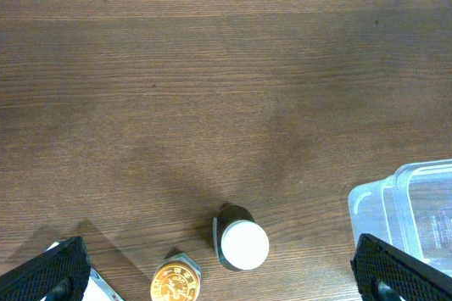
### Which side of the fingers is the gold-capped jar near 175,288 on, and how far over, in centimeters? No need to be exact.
Approximately 4 cm left.

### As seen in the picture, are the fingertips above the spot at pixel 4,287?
Yes.

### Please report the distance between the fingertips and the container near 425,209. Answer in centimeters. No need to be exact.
approx 31 cm

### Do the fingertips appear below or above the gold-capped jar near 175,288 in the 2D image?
The fingertips appear above the gold-capped jar near 175,288 in the 2D image.

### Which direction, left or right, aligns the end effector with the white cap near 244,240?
Right!

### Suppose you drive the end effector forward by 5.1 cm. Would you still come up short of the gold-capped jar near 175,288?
Yes

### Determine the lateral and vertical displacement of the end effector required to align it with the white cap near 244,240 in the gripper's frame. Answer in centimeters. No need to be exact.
Shift 1 cm right and 6 cm down.

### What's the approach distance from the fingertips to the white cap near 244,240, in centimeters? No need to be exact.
6 cm more.

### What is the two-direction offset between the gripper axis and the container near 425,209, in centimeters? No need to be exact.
You'd move 23 cm right and 12 cm down.

